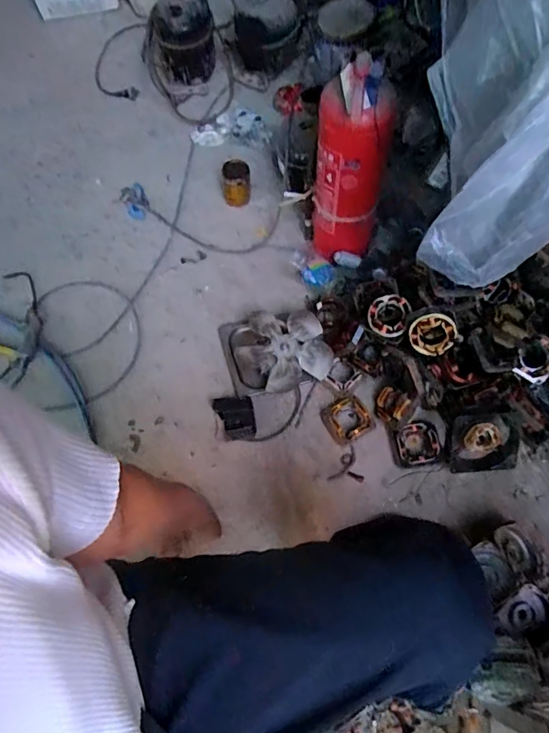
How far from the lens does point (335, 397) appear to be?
95.2 cm

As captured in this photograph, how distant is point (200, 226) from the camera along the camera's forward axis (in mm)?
1197

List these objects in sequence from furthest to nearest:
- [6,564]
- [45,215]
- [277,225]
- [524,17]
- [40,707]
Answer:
[45,215], [277,225], [524,17], [40,707], [6,564]

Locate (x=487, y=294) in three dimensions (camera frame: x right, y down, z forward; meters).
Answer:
(0.395, -0.133, 0.912)

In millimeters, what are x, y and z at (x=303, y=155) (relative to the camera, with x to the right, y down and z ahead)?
(66, -473, 1116)

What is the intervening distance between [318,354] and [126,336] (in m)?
0.408

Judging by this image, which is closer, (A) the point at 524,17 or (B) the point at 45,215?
(A) the point at 524,17

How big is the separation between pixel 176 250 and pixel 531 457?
2.837 ft

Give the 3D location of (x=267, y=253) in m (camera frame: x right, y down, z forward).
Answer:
(-0.017, -0.259, 1.134)

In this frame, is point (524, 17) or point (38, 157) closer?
point (524, 17)

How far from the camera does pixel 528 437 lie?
85.7 centimetres

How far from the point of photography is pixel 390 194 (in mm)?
1241

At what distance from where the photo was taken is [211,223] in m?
1.198

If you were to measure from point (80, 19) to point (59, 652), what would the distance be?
1861 mm

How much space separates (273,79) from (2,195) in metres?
0.821

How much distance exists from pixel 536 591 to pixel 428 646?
1.441 ft

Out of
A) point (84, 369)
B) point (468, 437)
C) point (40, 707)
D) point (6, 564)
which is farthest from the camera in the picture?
point (84, 369)

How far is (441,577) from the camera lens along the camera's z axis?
15.39 inches

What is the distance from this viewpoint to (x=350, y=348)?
3.062 ft

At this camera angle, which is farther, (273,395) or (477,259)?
(273,395)

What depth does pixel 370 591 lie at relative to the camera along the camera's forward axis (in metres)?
0.400

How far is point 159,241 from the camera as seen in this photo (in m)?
1.158

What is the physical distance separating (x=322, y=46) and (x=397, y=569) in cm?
134.6
